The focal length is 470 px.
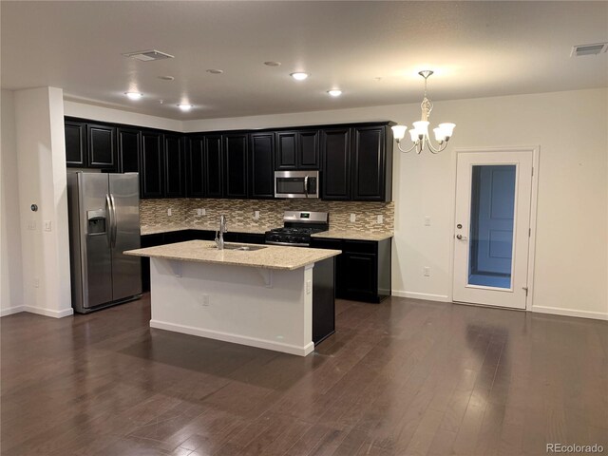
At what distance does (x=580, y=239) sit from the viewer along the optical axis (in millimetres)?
5441

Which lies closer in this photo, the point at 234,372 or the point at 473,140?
the point at 234,372

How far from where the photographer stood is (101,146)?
20.1 ft

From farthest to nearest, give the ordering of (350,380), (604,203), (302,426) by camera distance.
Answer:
(604,203)
(350,380)
(302,426)

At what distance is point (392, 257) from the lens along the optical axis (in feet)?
21.4

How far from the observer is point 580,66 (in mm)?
4195

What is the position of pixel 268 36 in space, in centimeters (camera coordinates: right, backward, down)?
(-25, -329, -134)

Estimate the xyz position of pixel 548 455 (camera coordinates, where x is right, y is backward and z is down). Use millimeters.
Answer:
(1392, -2682, 1294)

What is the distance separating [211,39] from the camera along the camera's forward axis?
133 inches

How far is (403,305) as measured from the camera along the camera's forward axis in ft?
19.7

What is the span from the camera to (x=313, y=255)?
4367mm

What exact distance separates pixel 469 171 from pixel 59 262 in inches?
200

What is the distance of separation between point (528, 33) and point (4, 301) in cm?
596

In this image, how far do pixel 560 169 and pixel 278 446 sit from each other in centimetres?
459

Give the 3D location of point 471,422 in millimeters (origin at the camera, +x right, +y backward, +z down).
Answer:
(1084, -3049, 1256)

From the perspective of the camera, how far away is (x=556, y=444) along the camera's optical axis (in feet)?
9.18

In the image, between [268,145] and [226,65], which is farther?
[268,145]

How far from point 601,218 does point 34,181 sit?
21.3ft

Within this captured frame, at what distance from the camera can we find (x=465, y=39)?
11.0 ft

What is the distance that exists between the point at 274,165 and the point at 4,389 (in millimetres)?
4441

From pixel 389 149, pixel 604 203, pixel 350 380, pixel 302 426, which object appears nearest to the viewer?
pixel 302 426

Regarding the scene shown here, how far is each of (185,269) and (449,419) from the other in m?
2.87

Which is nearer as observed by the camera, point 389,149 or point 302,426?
point 302,426
